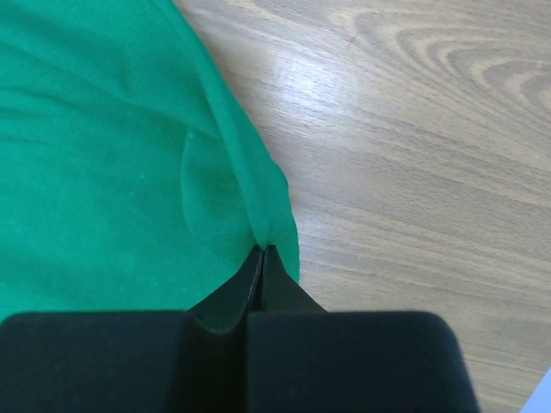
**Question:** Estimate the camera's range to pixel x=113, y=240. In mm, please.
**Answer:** Estimated at 175 mm.

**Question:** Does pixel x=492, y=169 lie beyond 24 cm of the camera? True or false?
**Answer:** false

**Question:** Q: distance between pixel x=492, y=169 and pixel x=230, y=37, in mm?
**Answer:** ~154 mm

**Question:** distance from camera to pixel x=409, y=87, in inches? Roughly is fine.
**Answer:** Pixel x=409, y=87 sits about 7 in away.

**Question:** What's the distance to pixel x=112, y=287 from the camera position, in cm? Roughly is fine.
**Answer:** Maybe 18 cm.

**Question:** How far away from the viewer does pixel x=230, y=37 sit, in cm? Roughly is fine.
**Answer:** Its depth is about 15 cm.

